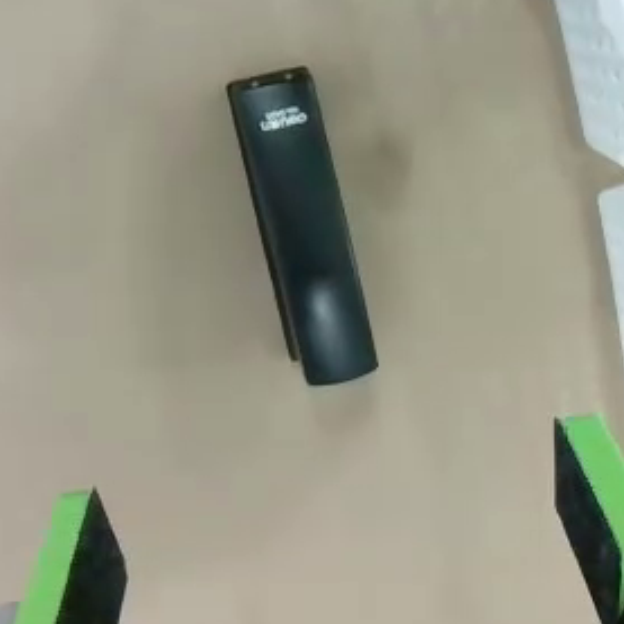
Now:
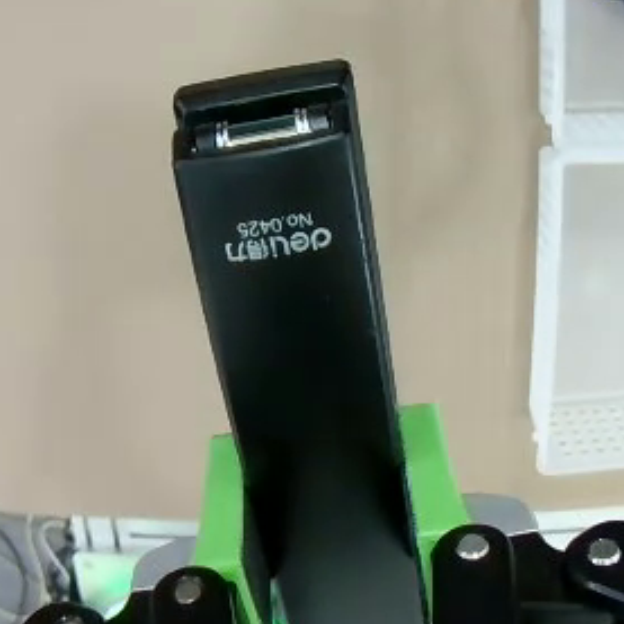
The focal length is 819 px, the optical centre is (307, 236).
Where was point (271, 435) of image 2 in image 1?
moved
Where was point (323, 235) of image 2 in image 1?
moved
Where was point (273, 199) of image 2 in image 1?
moved
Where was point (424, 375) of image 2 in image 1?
[503, 535]
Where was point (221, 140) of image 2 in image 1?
moved
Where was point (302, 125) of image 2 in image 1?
moved
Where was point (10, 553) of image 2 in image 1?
out of view
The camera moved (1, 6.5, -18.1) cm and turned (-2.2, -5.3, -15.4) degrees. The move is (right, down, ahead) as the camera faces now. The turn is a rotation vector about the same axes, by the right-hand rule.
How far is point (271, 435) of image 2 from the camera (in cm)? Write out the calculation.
Same point in image 1: it moved, so can't triangulate
Estimated depth ~ 13.0 cm
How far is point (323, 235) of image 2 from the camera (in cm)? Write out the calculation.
Same point in image 1: it moved, so can't triangulate
Estimated depth ~ 12.0 cm
